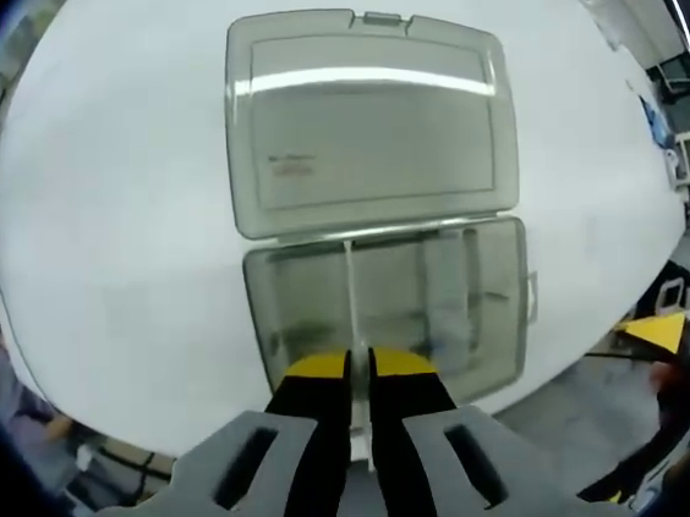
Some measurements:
Q: Quick check: how far is the surface at (480, 207) from the surface at (547, 271)?
(a) 30 millimeters
(b) 49 millimeters
(c) 82 millimeters
(d) 138 millimeters
A: d
Q: Estimate the true distance between the surface at (266, 91) and the surface at (279, 175).
(a) 26 millimeters
(b) 45 millimeters
A: b
Q: From the camera's point of view, is the surface at (213, 229) more than 80 millimeters away?
(a) Yes
(b) No
A: a
